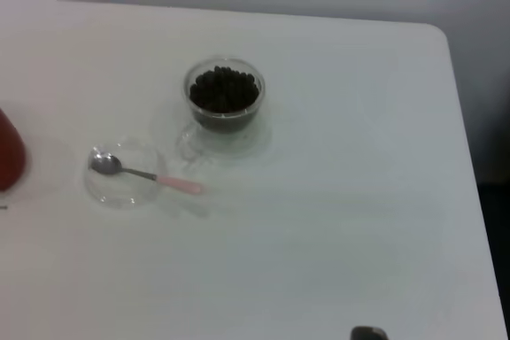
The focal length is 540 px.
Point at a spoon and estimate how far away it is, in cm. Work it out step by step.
Location: (104, 164)
Edges: (91, 159), (196, 194)
Span in the image = √((196 − 91)² + (194 − 159)²) = 111 px
Actual span ≈ 12.4 cm
Distance = focal length × actual span ÷ span in the image = 540 × 12.4 ÷ 111 = 60.3 cm
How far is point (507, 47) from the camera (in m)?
0.81
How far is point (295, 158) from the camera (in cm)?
62.2
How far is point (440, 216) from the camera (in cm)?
59.1
